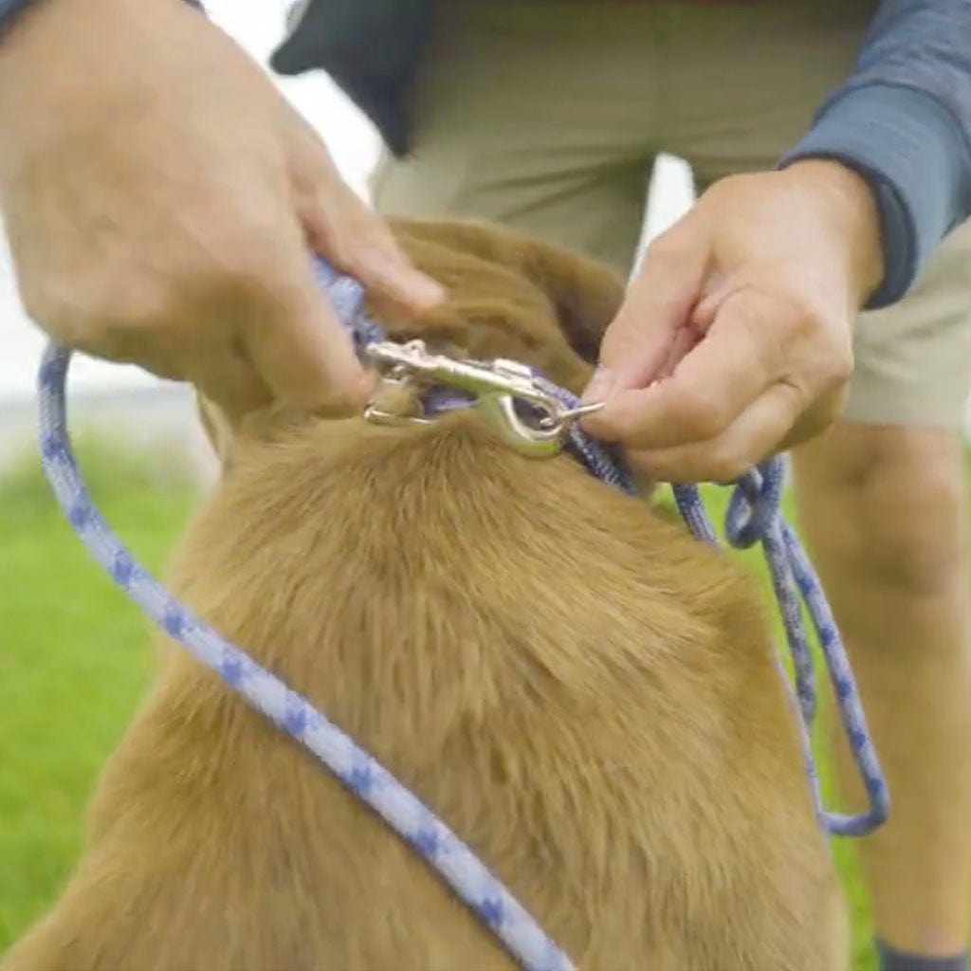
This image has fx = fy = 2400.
how long the metal leash clip in real life
(in mm)
Answer: 85
Estimate depth: the metal leash clip. (in mm)
Answer: 847
